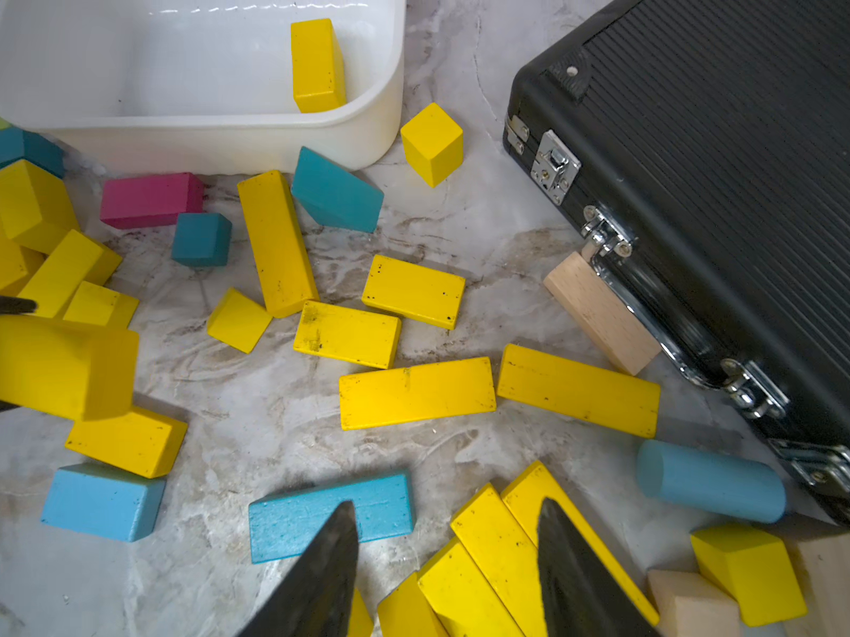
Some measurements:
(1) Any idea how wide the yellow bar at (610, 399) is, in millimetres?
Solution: 29 millimeters.
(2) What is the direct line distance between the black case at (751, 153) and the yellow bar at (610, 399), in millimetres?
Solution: 139 millimeters.
